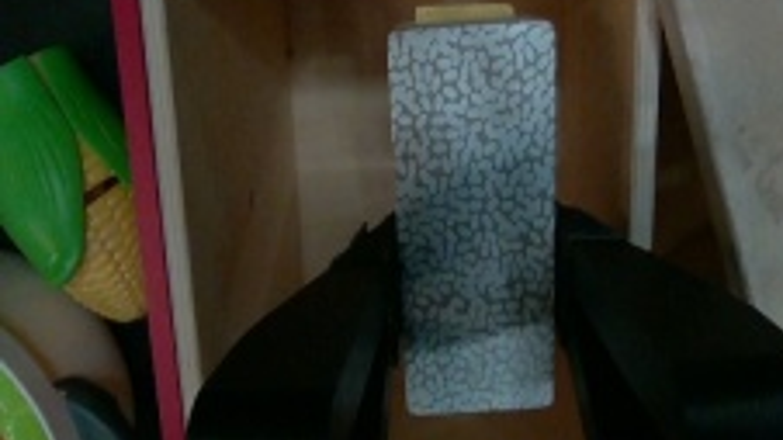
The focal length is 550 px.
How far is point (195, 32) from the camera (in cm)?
13.7
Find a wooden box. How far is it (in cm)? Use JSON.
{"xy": [254, 74], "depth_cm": 17.7}
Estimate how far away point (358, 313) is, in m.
0.094
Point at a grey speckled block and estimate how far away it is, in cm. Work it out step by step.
Position in the image: (472, 105)
Endpoints: (400, 218), (552, 218)
Size in pixels = 552 - 400 = 152 px
Physical size ≈ 3.3 cm
Distance = focal length × physical size / size in pixels = 550 × 3.3 / 152 = 11.9 cm
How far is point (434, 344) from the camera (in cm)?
12.3
